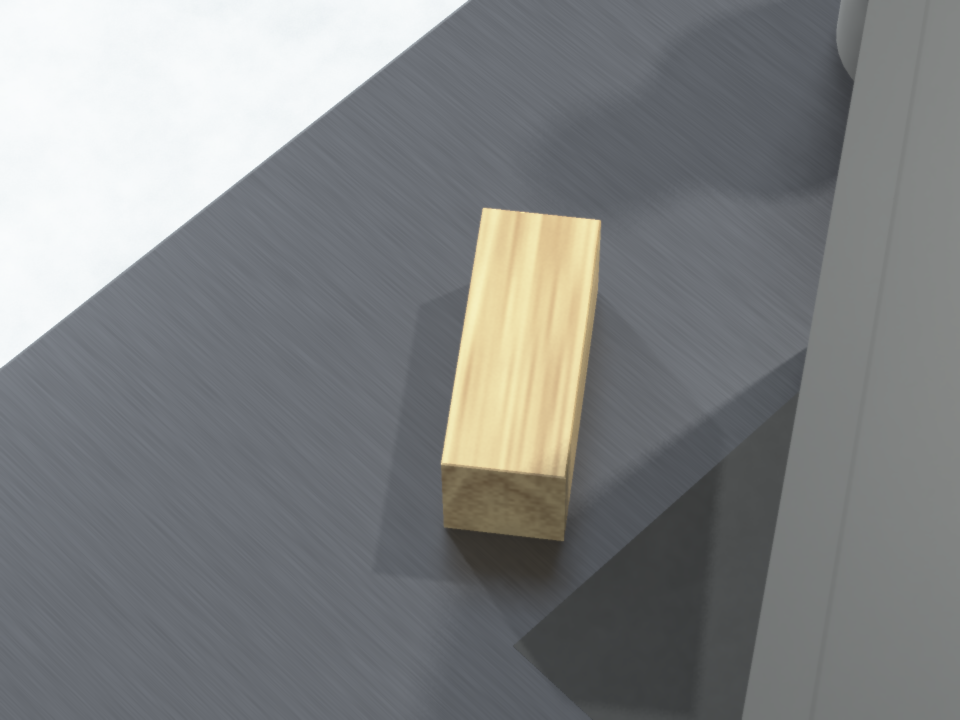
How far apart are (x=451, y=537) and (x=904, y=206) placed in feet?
0.752

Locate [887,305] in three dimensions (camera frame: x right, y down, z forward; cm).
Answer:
(8.6, -1.1, 59.0)

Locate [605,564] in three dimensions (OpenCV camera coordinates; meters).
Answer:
(0.035, 0.057, 0.787)

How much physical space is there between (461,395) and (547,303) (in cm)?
3.8

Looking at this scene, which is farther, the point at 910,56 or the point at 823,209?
the point at 823,209

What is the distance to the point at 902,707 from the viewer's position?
1.779 feet

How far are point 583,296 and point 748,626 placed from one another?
0.103m

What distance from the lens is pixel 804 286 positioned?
83.4 centimetres

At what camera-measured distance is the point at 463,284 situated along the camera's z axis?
2.743 ft

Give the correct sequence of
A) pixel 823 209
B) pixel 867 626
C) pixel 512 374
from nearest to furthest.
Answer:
pixel 867 626
pixel 512 374
pixel 823 209

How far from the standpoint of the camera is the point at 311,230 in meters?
0.847

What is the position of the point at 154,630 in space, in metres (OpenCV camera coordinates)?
(-0.090, 0.075, 0.778)

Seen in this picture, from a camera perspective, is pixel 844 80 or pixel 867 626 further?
pixel 844 80

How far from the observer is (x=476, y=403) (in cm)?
77.2

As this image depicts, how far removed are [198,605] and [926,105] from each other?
0.272 metres

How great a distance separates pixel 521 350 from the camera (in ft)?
2.560

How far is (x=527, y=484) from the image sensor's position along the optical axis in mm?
765

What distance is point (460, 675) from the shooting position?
0.770 meters

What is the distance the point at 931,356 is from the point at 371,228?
0.968 feet

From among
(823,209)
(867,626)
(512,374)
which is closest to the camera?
(867,626)

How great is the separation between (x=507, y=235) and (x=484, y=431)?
0.065 m

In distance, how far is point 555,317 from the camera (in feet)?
2.578

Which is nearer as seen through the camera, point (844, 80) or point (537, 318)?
point (537, 318)
